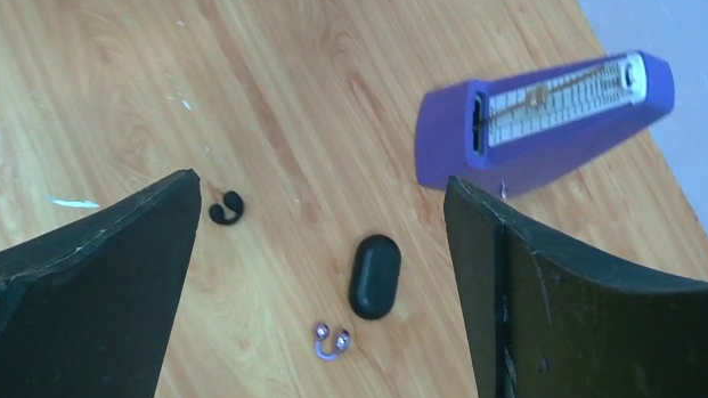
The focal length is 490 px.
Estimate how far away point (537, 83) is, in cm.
36.9
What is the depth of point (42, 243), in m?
0.093
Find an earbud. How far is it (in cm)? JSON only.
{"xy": [232, 199], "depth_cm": 37.1}
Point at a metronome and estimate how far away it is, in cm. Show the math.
Pixel: (510, 130)
Edge pixels: (415, 152), (673, 107)
Span in pixels = sqrt((673 - 415)**2 + (152 - 107)**2) = 262 px
Real span ~ 20.3 cm
Distance = focal length * real span / span in pixels = 490 * 20.3 / 262 = 38.0 cm
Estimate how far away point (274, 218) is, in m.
0.387
